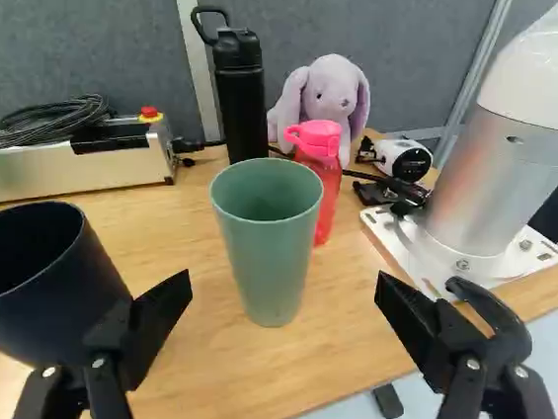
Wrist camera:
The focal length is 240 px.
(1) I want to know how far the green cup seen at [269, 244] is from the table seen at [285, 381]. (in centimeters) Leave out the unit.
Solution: 15.4
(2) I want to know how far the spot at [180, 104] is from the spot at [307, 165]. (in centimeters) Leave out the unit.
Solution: 46.7
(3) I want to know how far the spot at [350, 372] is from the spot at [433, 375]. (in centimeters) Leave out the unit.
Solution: 14.3
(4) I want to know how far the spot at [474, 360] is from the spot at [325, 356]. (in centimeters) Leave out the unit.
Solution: 16.5
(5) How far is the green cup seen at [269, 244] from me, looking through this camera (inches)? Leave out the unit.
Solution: 6.4
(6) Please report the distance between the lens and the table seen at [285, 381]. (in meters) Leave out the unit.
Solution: 0.218
